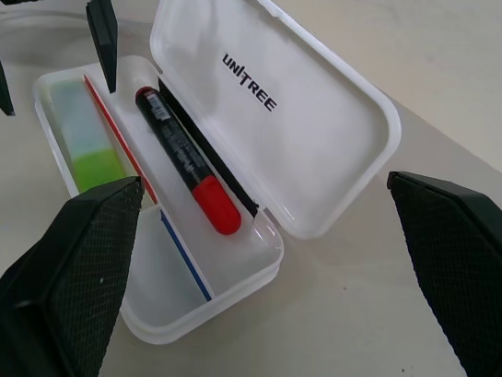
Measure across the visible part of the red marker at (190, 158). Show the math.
Physical size ≈ 1.7 cm
Opposite edges: (176, 168), (199, 153)
Size in pixels = √((199 − 176)² + (168 − 153)²) = 27 px
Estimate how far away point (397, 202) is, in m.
0.099
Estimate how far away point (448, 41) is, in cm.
38.2
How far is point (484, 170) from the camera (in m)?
0.265
